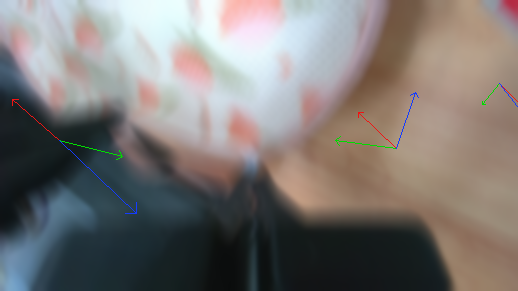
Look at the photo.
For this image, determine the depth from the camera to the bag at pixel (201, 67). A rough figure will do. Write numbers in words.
Six inches.

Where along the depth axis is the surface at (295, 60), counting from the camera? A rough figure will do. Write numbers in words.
Five inches.

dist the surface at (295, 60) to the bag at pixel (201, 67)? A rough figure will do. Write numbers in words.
Two inches.

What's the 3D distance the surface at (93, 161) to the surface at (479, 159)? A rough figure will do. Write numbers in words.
Fourteen inches.

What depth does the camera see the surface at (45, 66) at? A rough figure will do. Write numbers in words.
Eight inches.

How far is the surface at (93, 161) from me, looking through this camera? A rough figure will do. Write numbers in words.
Twelve inches.

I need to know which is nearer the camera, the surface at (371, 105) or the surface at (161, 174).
The surface at (371, 105).

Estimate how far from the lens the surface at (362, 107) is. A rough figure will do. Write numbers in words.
Six inches.

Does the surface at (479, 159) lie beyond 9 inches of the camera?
No.

